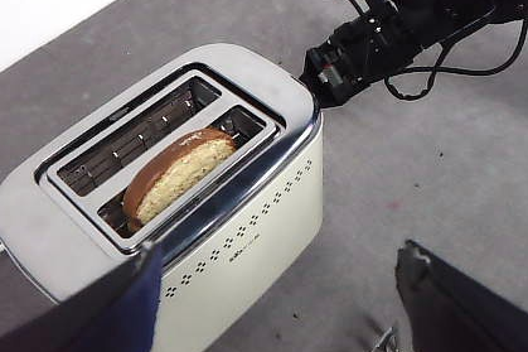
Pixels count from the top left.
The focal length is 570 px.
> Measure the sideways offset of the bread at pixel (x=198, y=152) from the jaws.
6.1 centimetres to the left, roughly.
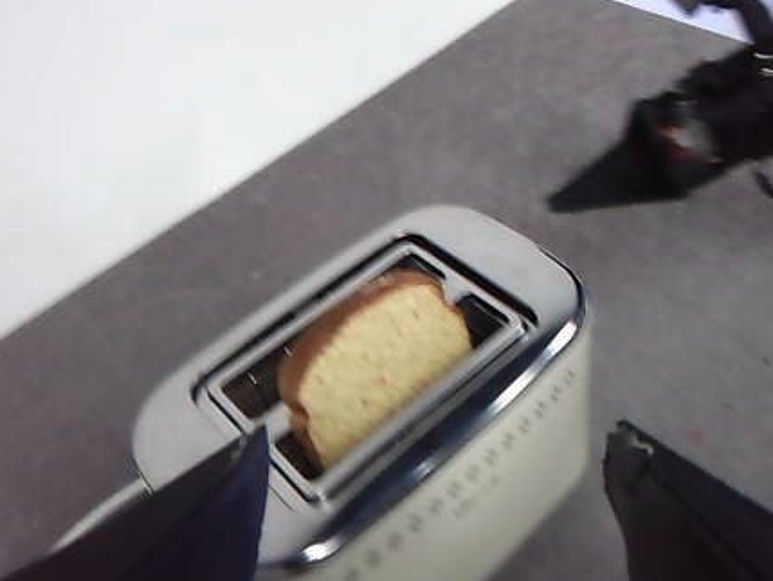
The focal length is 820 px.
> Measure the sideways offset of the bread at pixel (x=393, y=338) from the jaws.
2.4 centimetres to the left, roughly.
